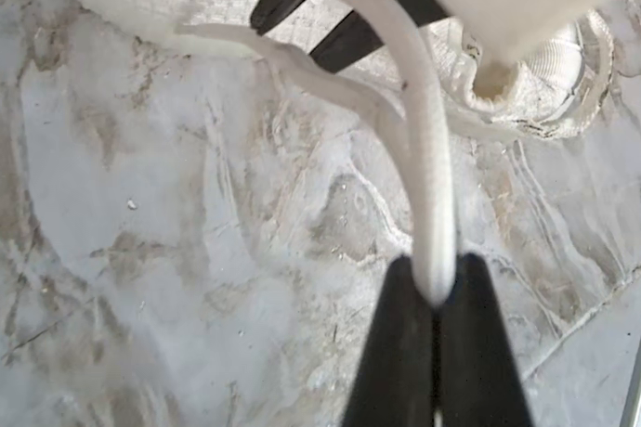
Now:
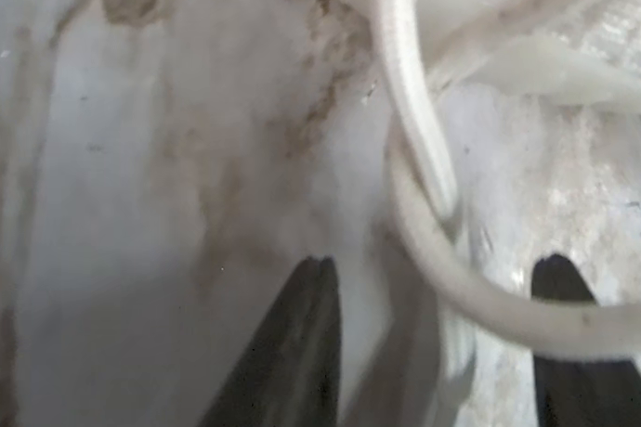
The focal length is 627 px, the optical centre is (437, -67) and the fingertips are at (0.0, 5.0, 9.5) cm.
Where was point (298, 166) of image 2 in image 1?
[139, 110]
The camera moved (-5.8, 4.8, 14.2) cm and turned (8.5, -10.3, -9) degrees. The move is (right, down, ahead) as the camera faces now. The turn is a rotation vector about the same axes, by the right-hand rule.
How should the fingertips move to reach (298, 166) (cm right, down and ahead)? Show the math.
In image 1: (139, 110)
Lens distortion: small
Without the rotation = (139, 110) rotated by (-8.5, 10.3, 9) degrees = (227, 158)
Disparity in x = 227 - 298 = -71 px
Pixels from centre = 227 - 437 = -210 px
Depth = (focal length * move right - pixels from centre * move ahead) / disparity = (627 * (-5.8) - (-210) * 14.2) / (-71) = (-3636.6 - (-2982)) / (-71) = -654.6 / (-71) = 9.2 cm
Right of the camera ~ -2.1 cm
Down from the camera ~ 3.2 cm
Offset = (right, down, depth) - fingertips = (-2.1, 3.2, 9.2) - (0.0, 5.0, 9.5) = (-2.1, -1.8, -0.3) cm
Between the fingers? maybe
